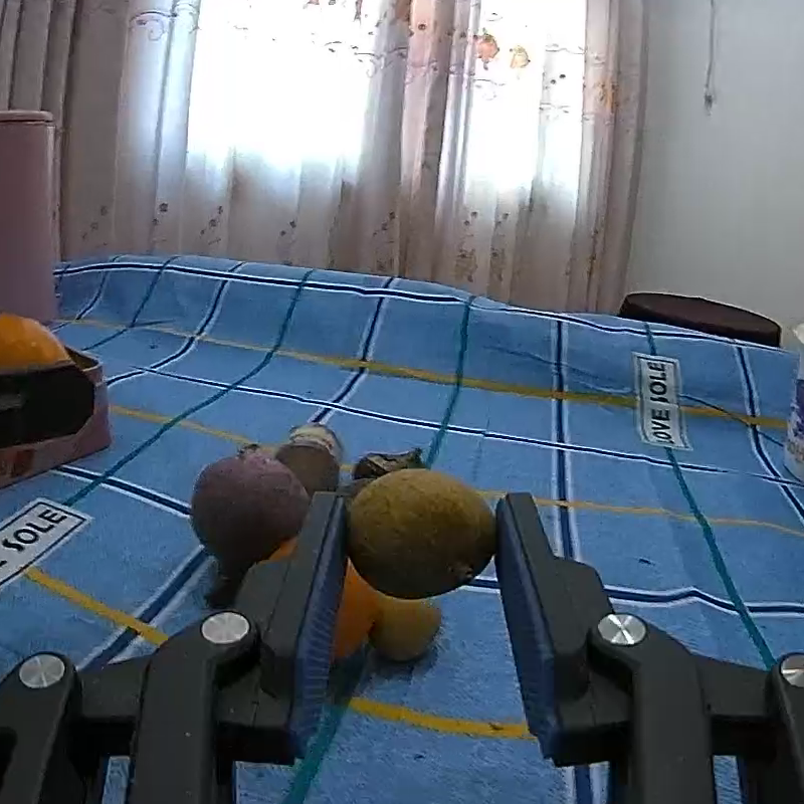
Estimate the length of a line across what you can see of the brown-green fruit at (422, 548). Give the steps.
True size ≈ 2.5 cm
Edge pixels: (422, 469), (422, 597)
Size in pixels = 597 - 469 = 128 px
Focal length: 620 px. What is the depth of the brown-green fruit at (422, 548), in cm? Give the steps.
Depth = focal length * true size / size in pixels = 620 * 2.5 / 128 = 12.1 cm
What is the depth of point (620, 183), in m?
2.383
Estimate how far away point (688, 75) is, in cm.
229.4
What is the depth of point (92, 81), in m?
1.012
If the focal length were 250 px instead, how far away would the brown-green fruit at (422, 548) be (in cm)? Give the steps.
Depth = focal length * true size / size in pixels = 250 * 2.5 / 128 = 4.9 cm
